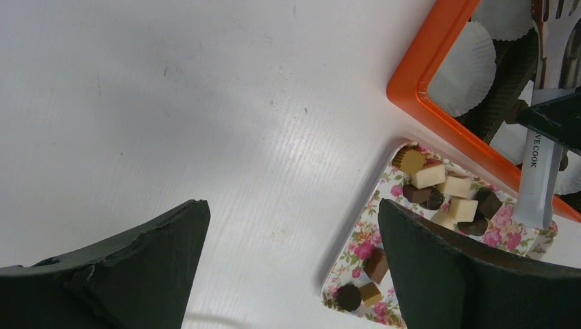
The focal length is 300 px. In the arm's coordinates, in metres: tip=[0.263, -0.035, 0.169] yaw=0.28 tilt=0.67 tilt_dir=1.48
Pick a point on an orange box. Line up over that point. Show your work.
Orange box: at (428, 37)
Where the gripper would land: (251, 147)
Gap right in the image: about 0.170 m
Gap up in the image: about 0.105 m
Image right, in the arm's axes = (cos(yaw), sin(yaw)) = (cos(0.28), sin(0.28)) = (0.961, 0.276)
Image up, in the arm's axes = (-sin(yaw), cos(yaw)) = (-0.276, 0.961)
Move = gap right * image right + gap up * image up = 0.170 * (0.961, 0.276) + 0.105 * (-0.276, 0.961) = (0.134, 0.148) m
Goal = tip + move = (0.263, -0.035) + (0.134, 0.148) = (0.397, 0.113) m
Distance to move = sqrt(0.134^2 + 0.148^2) = 0.200 m
Lined up to begin with (within 0.02 m)? 0.200 >= 0.02, so no
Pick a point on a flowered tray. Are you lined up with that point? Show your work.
Flowered tray: at (527, 241)
Where the gripper would land: (251, 147)
Gap right in the image: about 0.381 m
Gap up in the image: about -0.150 m
Image right, in the arm's axes = (cos(yaw), sin(yaw)) = (cos(0.28), sin(0.28)) = (0.961, 0.276)
Image up, in the arm's axes = (-sin(yaw), cos(yaw)) = (-0.276, 0.961)
Move = gap right * image right + gap up * image up = 0.381 * (0.961, 0.276) + (-0.150) * (-0.276, 0.961) = (0.408, -0.039) m
Goal = tip + move = (0.263, -0.035) + (0.408, -0.039) = (0.671, -0.074) m
Distance to move = sqrt(0.408^2 + (-0.039)^2) = 0.410 m
Lined up (within 0.02 m)? 0.410 >= 0.02, so no
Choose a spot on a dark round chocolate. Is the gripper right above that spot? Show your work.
Dark round chocolate: at (347, 293)
Where the gripper would land: (251, 147)
Gap right in the image: about 0.105 m
Gap up in the image: about -0.175 m
Image right, in the arm's axes = (cos(yaw), sin(yaw)) = (cos(0.28), sin(0.28)) = (0.961, 0.276)
Image up, in the arm's axes = (-sin(yaw), cos(yaw)) = (-0.276, 0.961)
Move = gap right * image right + gap up * image up = 0.105 * (0.961, 0.276) + (-0.175) * (-0.276, 0.961) = (0.149, -0.139) m
Goal = tip + move = (0.263, -0.035) + (0.149, -0.139) = (0.412, -0.174) m
Distance to move = sqrt(0.149^2 + (-0.139)^2) = 0.204 m
Lined up (within 0.02 m)? 0.204 >= 0.02, so no
